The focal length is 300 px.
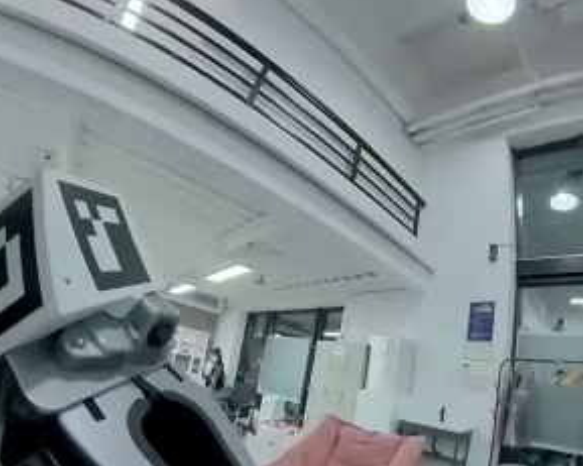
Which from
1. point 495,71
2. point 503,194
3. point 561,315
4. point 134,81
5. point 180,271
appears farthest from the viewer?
point 180,271

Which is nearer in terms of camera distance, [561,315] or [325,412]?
[561,315]

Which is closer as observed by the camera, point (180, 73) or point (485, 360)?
point (180, 73)

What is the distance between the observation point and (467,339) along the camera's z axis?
2904 mm

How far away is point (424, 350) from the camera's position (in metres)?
3.260

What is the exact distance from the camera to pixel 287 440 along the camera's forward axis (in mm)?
3592

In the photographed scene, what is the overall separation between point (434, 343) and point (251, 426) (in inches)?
130.07

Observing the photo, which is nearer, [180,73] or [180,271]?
[180,73]

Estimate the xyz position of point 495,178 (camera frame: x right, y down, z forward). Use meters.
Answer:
(2.622, -0.871, 3.588)

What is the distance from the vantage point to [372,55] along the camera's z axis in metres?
4.043

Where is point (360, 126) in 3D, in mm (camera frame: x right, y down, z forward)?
(829, -1388, 3912)

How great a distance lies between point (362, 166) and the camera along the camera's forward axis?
3693 millimetres

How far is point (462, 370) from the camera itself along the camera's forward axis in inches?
108.74

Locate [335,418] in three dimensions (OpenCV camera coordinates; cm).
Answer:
(23.7, 108.0, 153.7)

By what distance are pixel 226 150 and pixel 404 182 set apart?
102.18 inches

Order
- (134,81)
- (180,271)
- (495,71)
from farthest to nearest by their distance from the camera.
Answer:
(180,271) > (495,71) > (134,81)

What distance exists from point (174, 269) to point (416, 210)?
424.7 cm

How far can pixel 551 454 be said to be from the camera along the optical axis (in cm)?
176.5

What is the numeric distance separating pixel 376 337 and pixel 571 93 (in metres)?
4.112

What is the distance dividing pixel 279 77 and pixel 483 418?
4088mm

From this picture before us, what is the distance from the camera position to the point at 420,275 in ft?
11.840

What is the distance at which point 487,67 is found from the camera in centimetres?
410.1

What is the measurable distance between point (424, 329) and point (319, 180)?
2.247 metres
